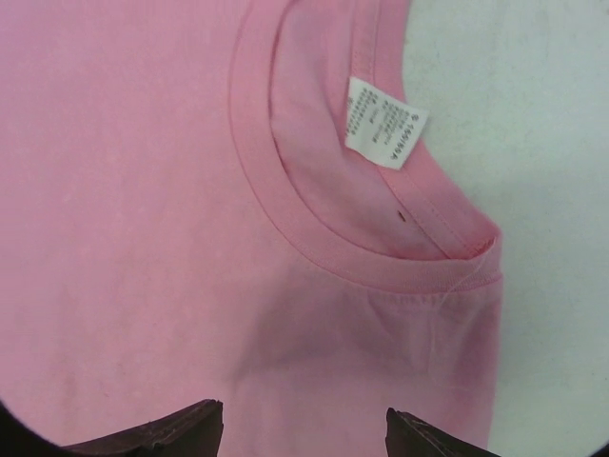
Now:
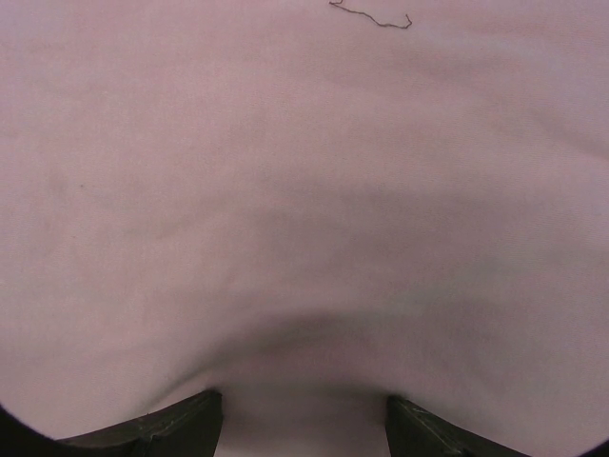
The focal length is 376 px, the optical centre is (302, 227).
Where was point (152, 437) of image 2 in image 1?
on the gripper
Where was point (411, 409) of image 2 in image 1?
on the gripper
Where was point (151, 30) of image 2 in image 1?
out of view
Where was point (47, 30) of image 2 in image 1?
out of view
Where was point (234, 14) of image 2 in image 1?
out of view
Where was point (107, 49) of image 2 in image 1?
out of view
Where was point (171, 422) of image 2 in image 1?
on the gripper
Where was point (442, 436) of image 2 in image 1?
on the gripper
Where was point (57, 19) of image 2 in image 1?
out of view
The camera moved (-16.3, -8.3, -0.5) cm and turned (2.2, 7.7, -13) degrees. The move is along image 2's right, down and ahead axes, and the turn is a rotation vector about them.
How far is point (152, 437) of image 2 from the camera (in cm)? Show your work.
Match in image 1: it moves with the camera, so can't triangulate
Depth by eye ≈ 7.7 cm
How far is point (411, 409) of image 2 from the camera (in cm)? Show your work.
Match in image 1: it moves with the camera, so can't triangulate
Depth by eye ≈ 10.6 cm
